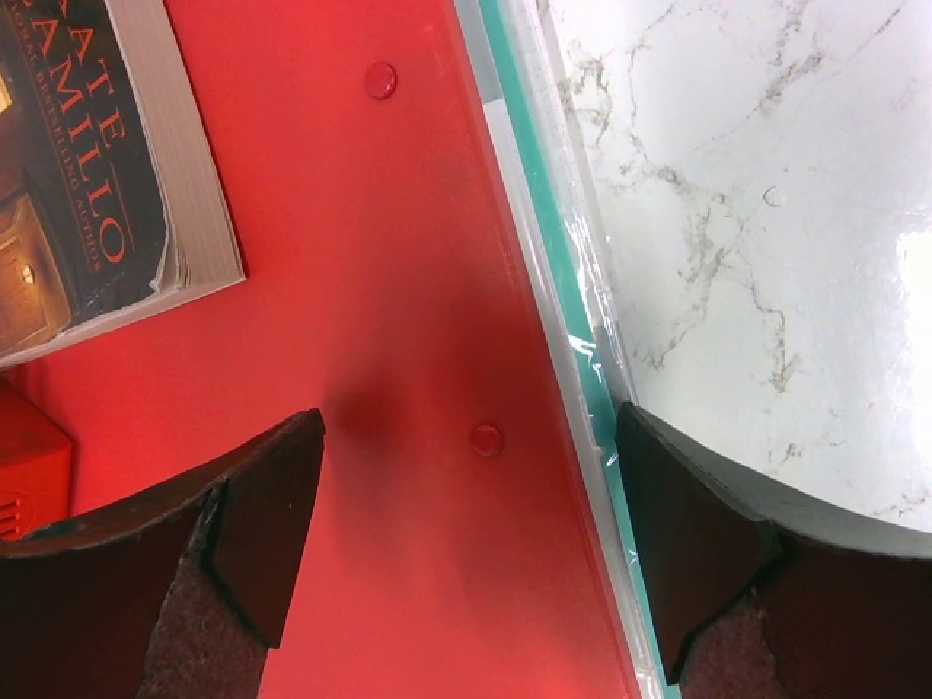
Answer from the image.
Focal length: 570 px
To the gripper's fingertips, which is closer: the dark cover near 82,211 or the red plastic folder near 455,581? red plastic folder
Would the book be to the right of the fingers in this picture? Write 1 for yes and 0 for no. 0
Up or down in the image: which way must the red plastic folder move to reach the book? up
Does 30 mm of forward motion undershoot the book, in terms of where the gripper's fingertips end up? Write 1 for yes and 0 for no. 1
